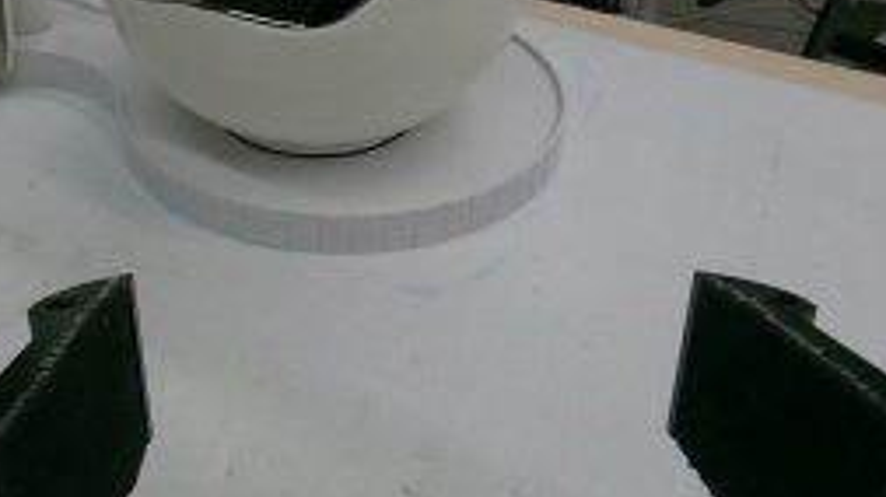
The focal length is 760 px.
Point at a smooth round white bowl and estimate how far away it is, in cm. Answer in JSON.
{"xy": [309, 89], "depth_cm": 21.0}
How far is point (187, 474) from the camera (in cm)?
18.5
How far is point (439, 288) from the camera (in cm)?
23.1
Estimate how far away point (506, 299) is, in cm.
22.8
